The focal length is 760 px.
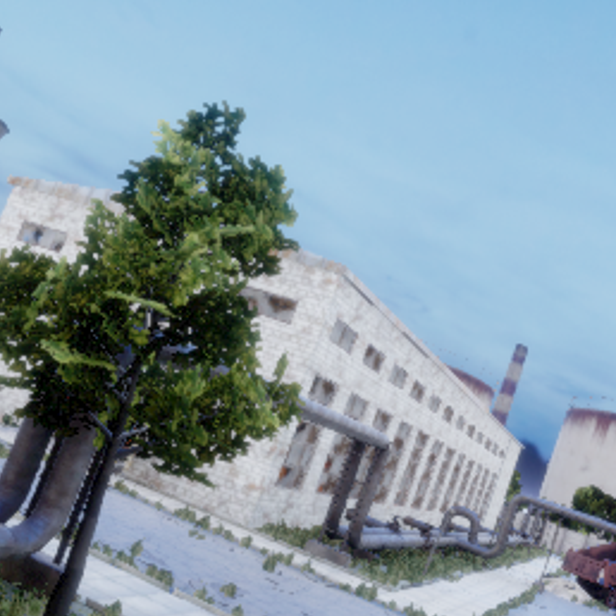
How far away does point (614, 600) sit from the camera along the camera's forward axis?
4844cm

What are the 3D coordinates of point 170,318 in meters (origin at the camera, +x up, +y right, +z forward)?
(-0.25, -2.30, 13.48)

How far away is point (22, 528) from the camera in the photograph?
13446 millimetres

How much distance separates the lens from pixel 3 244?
130 ft

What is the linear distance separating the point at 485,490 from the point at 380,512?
33.1 meters

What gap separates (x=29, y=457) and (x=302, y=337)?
18263mm

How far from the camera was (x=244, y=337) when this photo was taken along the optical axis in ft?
45.2

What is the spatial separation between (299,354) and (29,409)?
62.3 ft

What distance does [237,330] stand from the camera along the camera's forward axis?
13195mm

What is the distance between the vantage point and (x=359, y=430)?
1020 inches

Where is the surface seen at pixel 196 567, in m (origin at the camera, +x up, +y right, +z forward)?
(-7.18, -2.96, 20.82)

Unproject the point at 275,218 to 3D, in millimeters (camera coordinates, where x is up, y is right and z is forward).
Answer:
(1485, -489, 13506)

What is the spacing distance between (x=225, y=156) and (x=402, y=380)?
3068 cm

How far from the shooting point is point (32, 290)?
12.0 m

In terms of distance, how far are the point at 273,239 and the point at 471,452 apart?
5495 cm

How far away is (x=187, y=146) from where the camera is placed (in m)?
13.6

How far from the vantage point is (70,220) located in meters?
38.4
